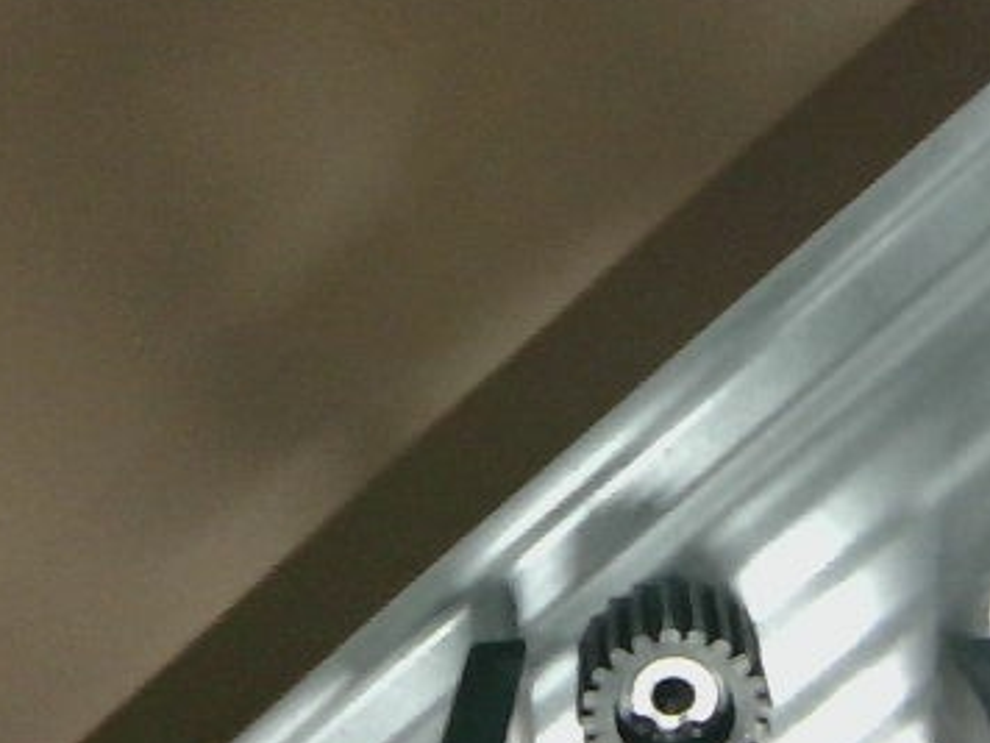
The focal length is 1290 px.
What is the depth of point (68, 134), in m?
0.143
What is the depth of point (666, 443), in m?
0.148
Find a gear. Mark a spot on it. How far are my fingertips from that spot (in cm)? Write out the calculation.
Where the fingertips would meet: at (734, 713), depth ≈ 16.0 cm
Gear: at (674, 694), depth ≈ 14.3 cm
Ahead = object depth − fingertip depth = 14.3 − 16.0 = -1.7 cm
Right of the fingertips ≈ -0.8 cm
Down from the fingertips ≈ -0.8 cm
Total distance = √(ahead² + right² + down²) = √((-1.7)² + (-0.8)² + (-0.8)²) = 2.0 cm
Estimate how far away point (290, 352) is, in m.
0.147
